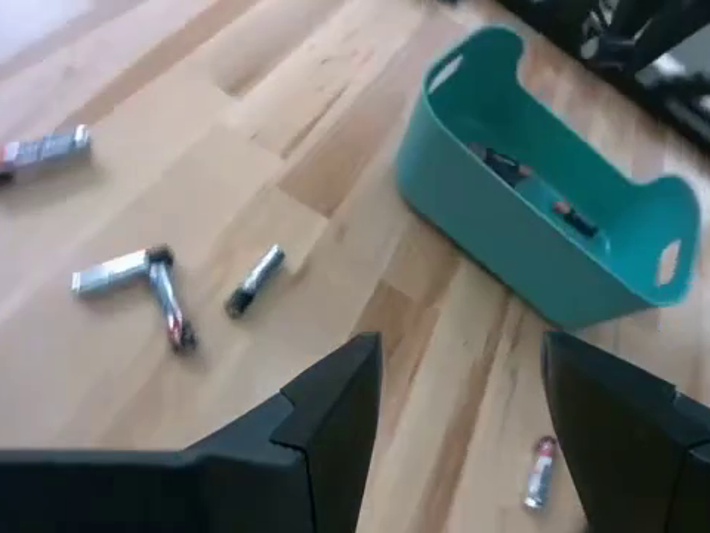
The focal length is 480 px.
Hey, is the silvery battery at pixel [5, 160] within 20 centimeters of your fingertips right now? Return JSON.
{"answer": false}

